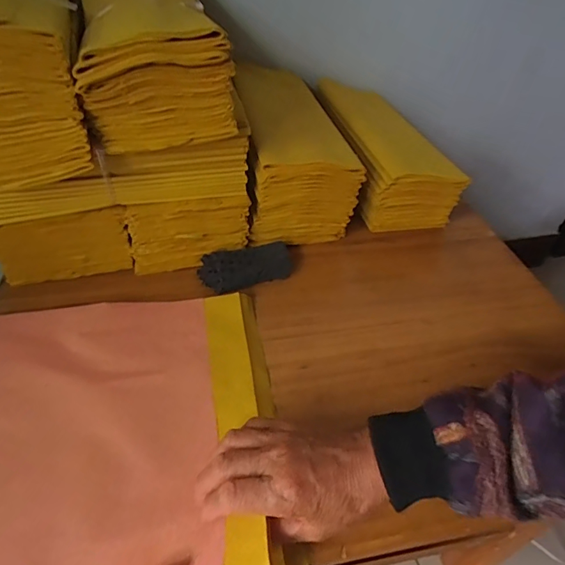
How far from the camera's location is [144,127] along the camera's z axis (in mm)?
428

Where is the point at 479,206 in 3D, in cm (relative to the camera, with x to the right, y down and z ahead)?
(54.6, -21.0, 121.1)

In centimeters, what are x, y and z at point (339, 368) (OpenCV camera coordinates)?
(5.9, 8.9, 45.2)

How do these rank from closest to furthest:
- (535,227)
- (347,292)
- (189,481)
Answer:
(189,481) < (347,292) < (535,227)

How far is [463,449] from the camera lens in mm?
289

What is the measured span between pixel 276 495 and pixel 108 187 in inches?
14.25

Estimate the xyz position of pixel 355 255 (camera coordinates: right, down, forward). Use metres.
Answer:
(0.100, -0.037, 0.596)

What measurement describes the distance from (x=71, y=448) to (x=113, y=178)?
275 millimetres

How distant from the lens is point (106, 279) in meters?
0.535

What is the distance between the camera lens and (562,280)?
1446mm

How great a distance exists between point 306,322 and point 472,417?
0.233 m

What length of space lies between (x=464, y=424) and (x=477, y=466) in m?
0.027

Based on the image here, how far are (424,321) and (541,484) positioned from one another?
237 mm

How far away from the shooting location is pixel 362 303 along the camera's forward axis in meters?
0.528

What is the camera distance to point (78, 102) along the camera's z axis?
392 mm

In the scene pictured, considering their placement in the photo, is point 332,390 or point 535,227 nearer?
point 332,390

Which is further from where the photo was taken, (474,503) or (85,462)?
(85,462)

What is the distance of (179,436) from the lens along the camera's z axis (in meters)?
0.379

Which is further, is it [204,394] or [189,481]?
[204,394]

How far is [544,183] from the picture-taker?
3.805 feet

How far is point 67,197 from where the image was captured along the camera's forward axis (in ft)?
1.555

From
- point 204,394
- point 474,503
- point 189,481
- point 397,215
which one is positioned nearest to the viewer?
point 474,503

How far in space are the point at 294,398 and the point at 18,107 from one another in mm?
357
